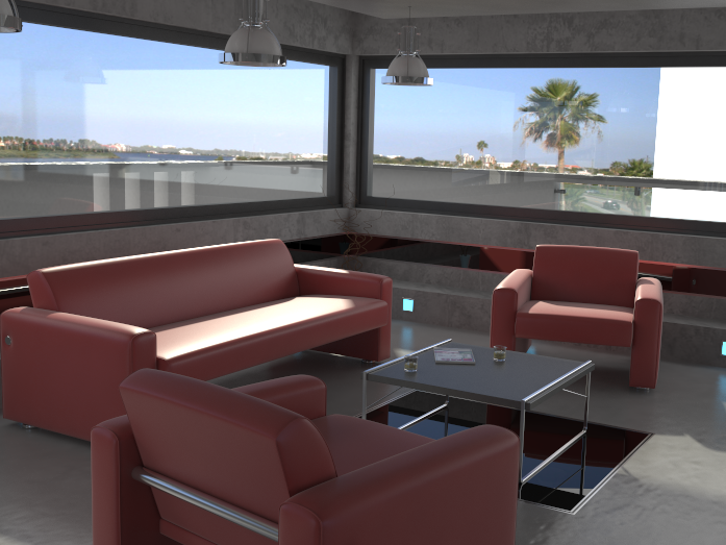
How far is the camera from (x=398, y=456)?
2.99 meters

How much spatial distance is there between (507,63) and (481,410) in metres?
3.76

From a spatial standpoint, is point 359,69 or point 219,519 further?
point 359,69

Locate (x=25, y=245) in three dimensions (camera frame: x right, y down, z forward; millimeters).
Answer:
(-2169, -174, 6088)

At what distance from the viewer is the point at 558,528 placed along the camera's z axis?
13.3 ft

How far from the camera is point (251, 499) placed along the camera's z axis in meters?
2.90

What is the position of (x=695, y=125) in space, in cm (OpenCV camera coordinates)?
(276, -122, 754)

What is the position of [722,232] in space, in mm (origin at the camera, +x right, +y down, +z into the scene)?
(2957, -326, 7451)

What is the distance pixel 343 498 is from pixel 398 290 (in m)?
5.95

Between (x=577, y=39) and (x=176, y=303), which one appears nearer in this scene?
(x=176, y=303)

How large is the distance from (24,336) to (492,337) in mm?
3104

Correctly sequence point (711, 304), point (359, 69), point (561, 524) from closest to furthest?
point (561, 524)
point (711, 304)
point (359, 69)

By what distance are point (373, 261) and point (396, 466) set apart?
20.6 ft

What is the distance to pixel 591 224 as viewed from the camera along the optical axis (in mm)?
8031

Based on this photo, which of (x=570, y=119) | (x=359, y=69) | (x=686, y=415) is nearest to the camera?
(x=686, y=415)

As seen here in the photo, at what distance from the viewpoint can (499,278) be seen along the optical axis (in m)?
8.45

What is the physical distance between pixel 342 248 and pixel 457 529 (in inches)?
247

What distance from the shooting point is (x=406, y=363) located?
5068mm

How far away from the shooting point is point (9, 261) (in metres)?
6.00

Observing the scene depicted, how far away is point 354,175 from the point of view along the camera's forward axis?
30.4ft

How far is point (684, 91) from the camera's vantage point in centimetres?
755

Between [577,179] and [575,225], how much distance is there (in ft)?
1.35
